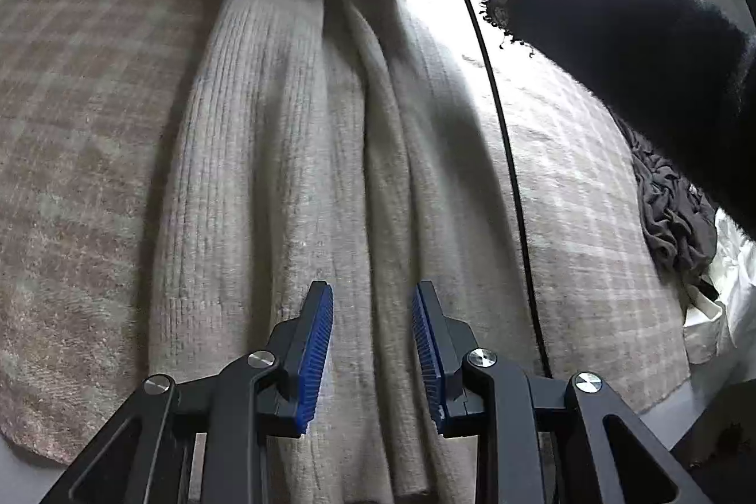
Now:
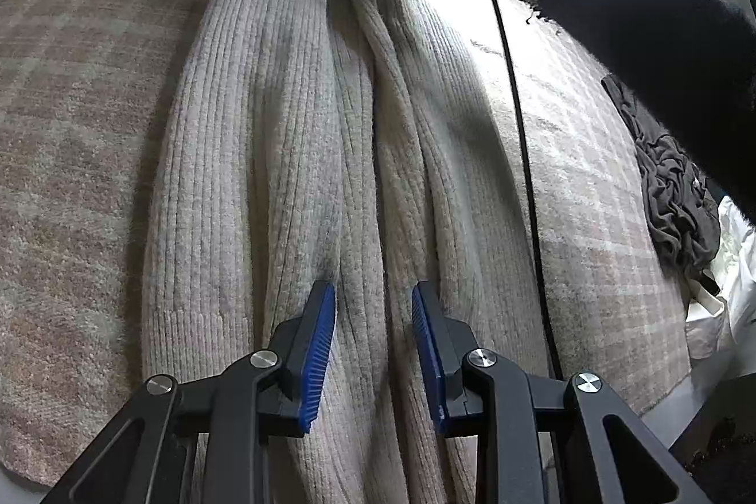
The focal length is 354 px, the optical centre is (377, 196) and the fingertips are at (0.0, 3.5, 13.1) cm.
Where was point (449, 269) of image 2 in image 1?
[428, 265]
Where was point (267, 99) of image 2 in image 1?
[267, 115]
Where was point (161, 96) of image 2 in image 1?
[172, 111]
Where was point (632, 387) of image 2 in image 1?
[626, 390]
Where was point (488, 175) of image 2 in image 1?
[473, 182]
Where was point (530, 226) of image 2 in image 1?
[518, 231]
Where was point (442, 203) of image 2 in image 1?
[424, 207]
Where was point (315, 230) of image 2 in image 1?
[310, 230]
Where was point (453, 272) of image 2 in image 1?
[431, 268]
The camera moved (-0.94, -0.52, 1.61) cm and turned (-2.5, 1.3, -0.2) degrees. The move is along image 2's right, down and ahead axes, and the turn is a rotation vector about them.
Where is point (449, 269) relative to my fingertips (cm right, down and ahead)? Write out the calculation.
In image 1: (428, 265)
Lens distortion: small
With the camera's turn undone = (428, 265) rotated by (2.5, -1.3, 0.2) degrees = (419, 249)
Shift in x = 419 − 449 = -30 px
Pixels from centre = 419 − 377 = 42 px
Depth = (focal length × move right − pixels from centre × move ahead) ÷ shift = (354 × (-0.94) − 42 × 1.61) ÷ (-30) = (-332.76 − 67.62) ÷ (-30) = -400.38 ÷ (-30) = 13.3 cm
Right of the camera = (x − centre x) × depth ÷ focal length = (449 − 377) × 13.3 ÷ 354 = 2.7 cm
Down from the camera = (y − centre y) × depth ÷ focal length = (269 − 196) × 13.3 ÷ 354 = 2.7 cm
From the fingertips = (right, down, depth) − fingertips = (2.7, 2.7, 13.3) − (0.0, 3.5, 13.1) = (2.7, -0.8, 0.2) cm
Is that point where the fingertips would close? maybe
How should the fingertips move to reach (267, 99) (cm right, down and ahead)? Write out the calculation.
In image 1: (267, 115)
Lens distortion: small
With the camera's turn undone = (267, 115) rotated by (2.5, -1.3, 0.2) degrees = (257, 97)
Shift in x = 257 − 267 = -10 px
Pixels from centre = 257 − 377 = -120 px
Depth = (focal length × move right − pixels from centre × move ahead) ÷ shift = (354 × (-0.94) − (-120) × 1.61) ÷ (-10) = (-332.76 − (-193.2)) ÷ (-10) = -139.56 ÷ (-10) = 14.0 cm
Right of the camera ≈ -4.6 cm
Down from the camera ≈ -4.1 cm
From the fingertips = (right, down, depth) − fingertips = (-4.6, -4.1, 14.0) − (0.0, 3.5, 13.1) = (-4.6, -7.6, 0.9) cm
Is that point where the fingertips would close? no
